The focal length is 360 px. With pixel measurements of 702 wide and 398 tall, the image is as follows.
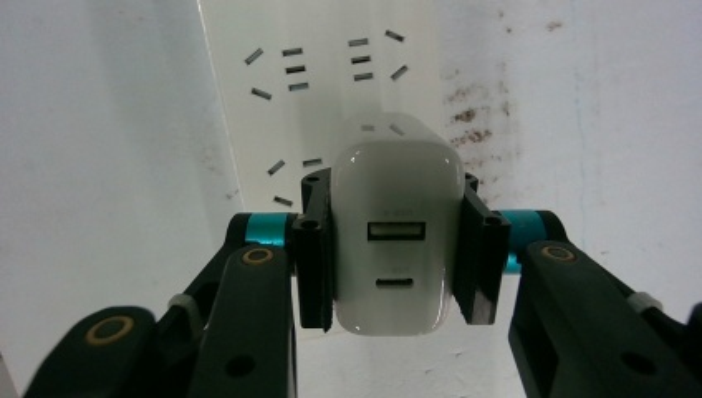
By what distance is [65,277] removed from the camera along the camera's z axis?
0.167 metres

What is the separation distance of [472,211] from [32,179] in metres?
0.184

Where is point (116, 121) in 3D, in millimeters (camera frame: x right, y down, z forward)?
(-103, -34, 157)

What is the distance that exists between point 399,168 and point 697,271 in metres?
0.229

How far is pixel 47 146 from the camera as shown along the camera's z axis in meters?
0.156

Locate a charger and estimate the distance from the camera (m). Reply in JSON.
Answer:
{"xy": [396, 256], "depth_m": 0.091}

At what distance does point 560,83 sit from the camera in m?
0.177

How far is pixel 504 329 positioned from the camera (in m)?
0.198

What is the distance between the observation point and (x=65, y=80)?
15.2 cm

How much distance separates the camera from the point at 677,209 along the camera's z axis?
0.198 meters

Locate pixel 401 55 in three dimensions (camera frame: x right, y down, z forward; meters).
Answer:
(0.020, -0.055, 0.138)

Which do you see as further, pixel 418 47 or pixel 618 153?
pixel 618 153

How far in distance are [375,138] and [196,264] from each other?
0.413 feet

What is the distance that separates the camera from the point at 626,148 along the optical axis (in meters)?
0.187

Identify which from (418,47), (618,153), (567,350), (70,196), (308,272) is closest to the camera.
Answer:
(567,350)

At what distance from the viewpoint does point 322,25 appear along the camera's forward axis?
13.3cm

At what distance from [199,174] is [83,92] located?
0.192ft

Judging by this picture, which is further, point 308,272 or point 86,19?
point 86,19
